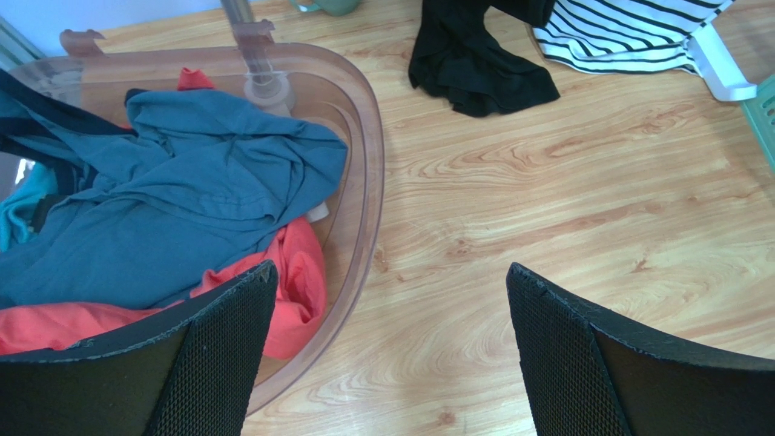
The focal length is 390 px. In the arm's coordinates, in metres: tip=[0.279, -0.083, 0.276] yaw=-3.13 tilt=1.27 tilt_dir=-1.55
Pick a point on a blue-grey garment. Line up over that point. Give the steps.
Blue-grey garment: at (224, 168)
Where the gripper would land: (396, 344)
Error right in the image ≈ -0.173 m
Error up in the image ≈ 0.158 m
Image right, in the arm's axes = (cos(yaw), sin(yaw)) = (cos(-3.13), sin(-3.13)) = (-1.000, -0.012)
Image up, in the arm's axes = (-sin(yaw), cos(yaw)) = (0.012, -1.000)
Move = error right * image right + error up * image up = -0.173 * (-1.000, -0.012) + 0.158 * (0.012, -1.000) = (0.175, -0.156) m
Target = tip + move = (0.279, -0.083) + (0.175, -0.156) = (0.454, -0.239) m
Length of the move = sqrt(0.175^2 + (-0.156)^2) = 0.234 m
Already lined up (within 0.02 m)? 0.234 >= 0.02, so no
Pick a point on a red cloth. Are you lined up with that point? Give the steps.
Red cloth: at (44, 326)
Where the gripper would land: (396, 344)
Error right in the image ≈ -0.263 m
Error up in the image ≈ -0.003 m
Image right, in the arm's axes = (cos(yaw), sin(yaw)) = (cos(-3.13), sin(-3.13)) = (-1.000, -0.012)
Image up, in the arm's axes = (-sin(yaw), cos(yaw)) = (0.012, -1.000)
Move = error right * image right + error up * image up = -0.263 * (-1.000, -0.012) + (-0.003) * (0.012, -1.000) = (0.263, 0.006) m
Target = tip + move = (0.279, -0.083) + (0.263, 0.006) = (0.542, -0.077) m
Length of the move = sqrt(0.263^2 + 0.006^2) = 0.263 m
Lined up (within 0.02 m)? 0.263 >= 0.02, so no
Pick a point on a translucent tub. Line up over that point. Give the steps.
Translucent tub: at (87, 79)
Where the gripper would land: (396, 344)
Error right in the image ≈ -0.319 m
Error up in the image ≈ 0.244 m
Image right, in the arm's axes = (cos(yaw), sin(yaw)) = (cos(-3.13), sin(-3.13)) = (-1.000, -0.012)
Image up, in the arm's axes = (-sin(yaw), cos(yaw)) = (0.012, -1.000)
Move = error right * image right + error up * image up = -0.319 * (-1.000, -0.012) + 0.244 * (0.012, -1.000) = (0.322, -0.240) m
Target = tip + move = (0.279, -0.083) + (0.322, -0.240) = (0.601, -0.323) m
Length of the move = sqrt(0.322^2 + (-0.240)^2) = 0.402 m
Already lined up (within 0.02 m)? 0.402 >= 0.02, so no
